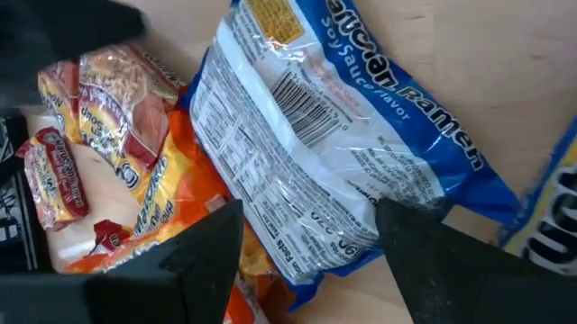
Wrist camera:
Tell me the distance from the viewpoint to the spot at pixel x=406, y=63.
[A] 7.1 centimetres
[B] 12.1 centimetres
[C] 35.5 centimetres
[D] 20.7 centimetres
B
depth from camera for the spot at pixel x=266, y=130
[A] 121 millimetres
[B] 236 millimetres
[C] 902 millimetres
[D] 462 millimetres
A
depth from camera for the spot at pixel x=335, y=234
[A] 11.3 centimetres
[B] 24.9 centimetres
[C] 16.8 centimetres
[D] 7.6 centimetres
A
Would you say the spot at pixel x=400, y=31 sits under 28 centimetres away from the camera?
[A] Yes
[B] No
A
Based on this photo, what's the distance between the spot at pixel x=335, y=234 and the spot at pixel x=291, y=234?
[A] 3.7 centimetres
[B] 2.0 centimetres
B
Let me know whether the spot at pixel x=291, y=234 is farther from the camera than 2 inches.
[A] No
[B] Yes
B
